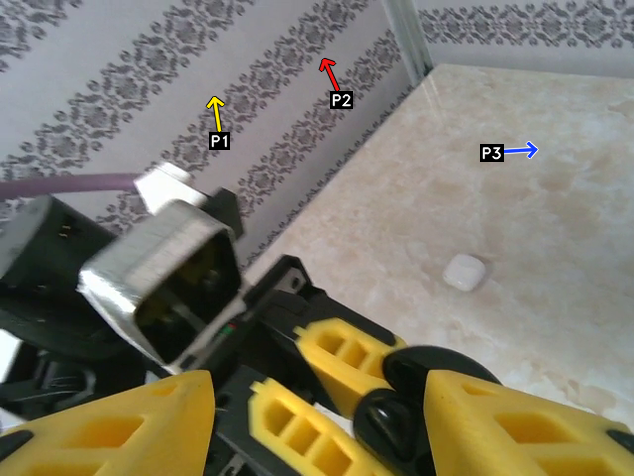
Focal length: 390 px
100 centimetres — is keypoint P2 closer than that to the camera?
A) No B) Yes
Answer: B) Yes
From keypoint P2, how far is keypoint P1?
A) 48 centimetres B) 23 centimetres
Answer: B) 23 centimetres
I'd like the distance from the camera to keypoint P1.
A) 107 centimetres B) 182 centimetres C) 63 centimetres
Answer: C) 63 centimetres
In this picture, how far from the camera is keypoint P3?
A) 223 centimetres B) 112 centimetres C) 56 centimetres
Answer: C) 56 centimetres
